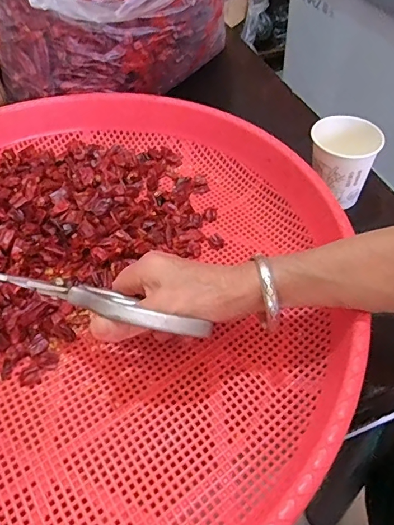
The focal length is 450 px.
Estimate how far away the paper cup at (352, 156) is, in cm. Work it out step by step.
Edge pixels: (346, 115), (346, 210)
Real span ~ 10.5 cm
Span in pixels = 210 - 115 = 95 px
Depth = focal length * real span / span in pixels = 450 * 10.5 / 95 = 49.7 cm
